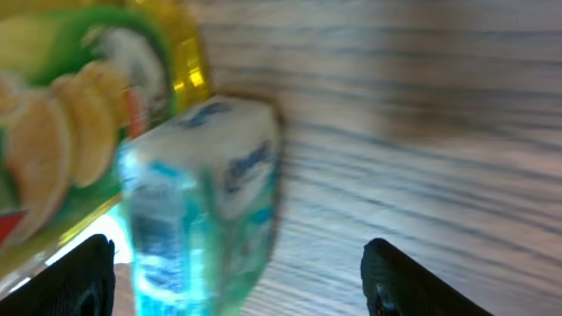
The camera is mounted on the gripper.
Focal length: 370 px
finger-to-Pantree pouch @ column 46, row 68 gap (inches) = 2.6
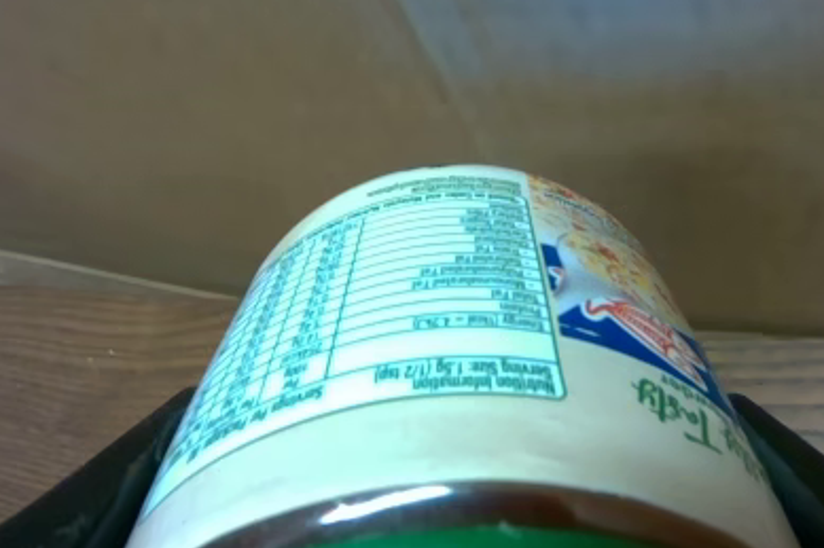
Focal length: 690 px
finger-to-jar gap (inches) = 1.5
